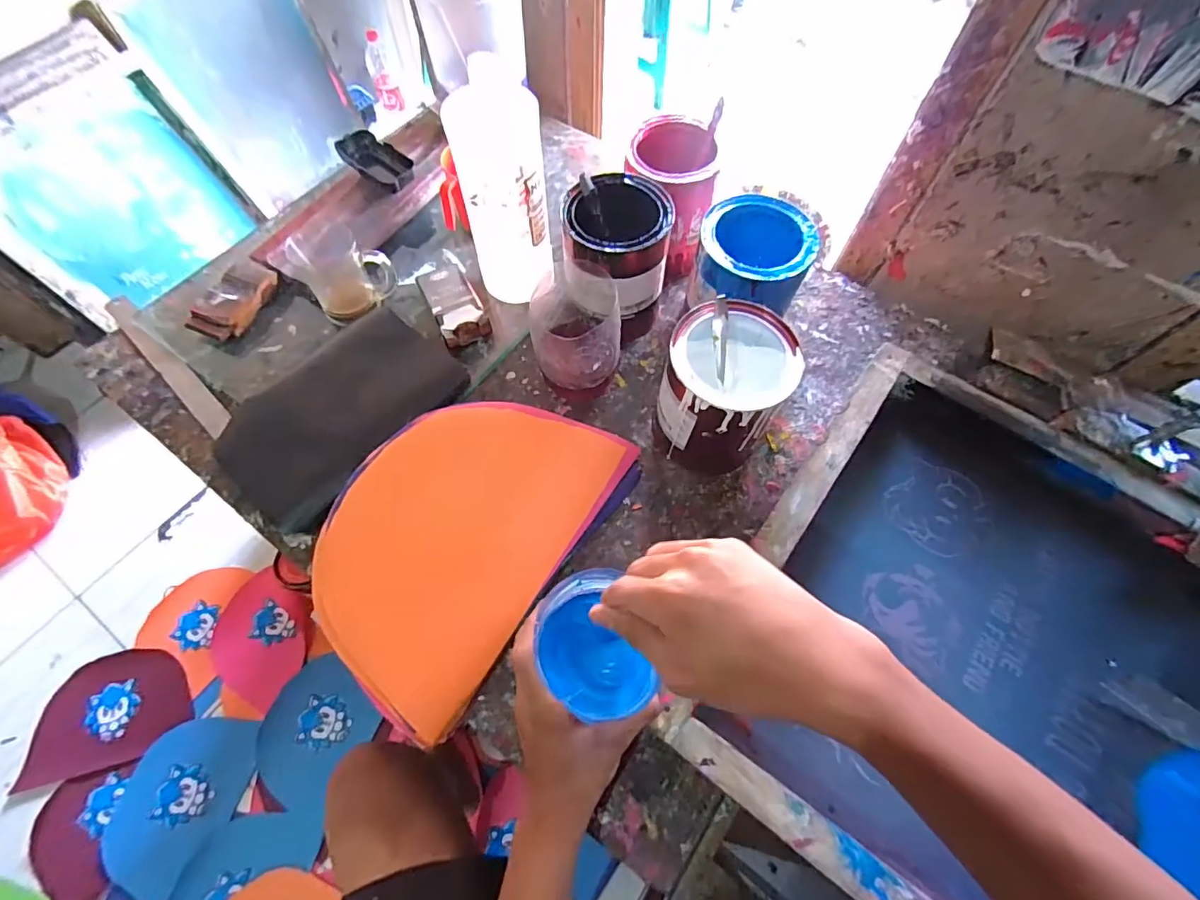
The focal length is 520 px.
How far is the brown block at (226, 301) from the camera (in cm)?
60.3
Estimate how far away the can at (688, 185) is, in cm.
60.8
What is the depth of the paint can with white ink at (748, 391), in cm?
50.1
